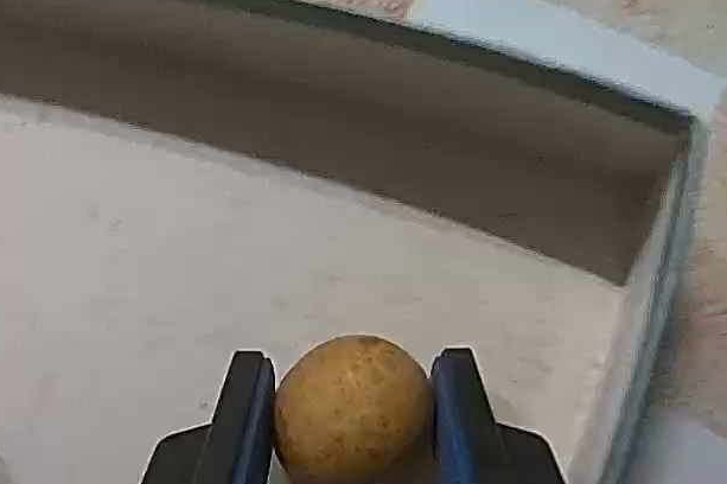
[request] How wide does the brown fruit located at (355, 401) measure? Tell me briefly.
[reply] Approximately 2.7 cm.
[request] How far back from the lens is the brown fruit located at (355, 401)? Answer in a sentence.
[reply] Its depth is about 10.8 cm.
